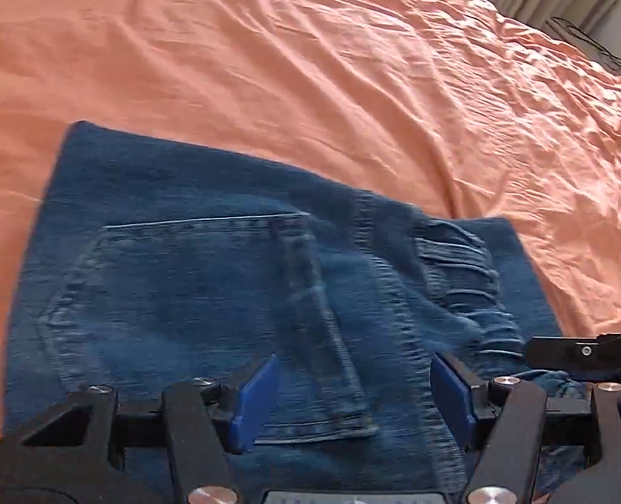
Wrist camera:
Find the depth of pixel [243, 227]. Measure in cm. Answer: 25.8 cm
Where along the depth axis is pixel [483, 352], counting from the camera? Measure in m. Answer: 0.256 m
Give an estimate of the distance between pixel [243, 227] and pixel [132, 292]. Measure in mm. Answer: 71 mm
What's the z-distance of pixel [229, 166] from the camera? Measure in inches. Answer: 11.3 in
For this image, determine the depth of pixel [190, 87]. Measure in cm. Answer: 37.9 cm
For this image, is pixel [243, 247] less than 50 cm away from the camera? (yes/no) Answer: yes
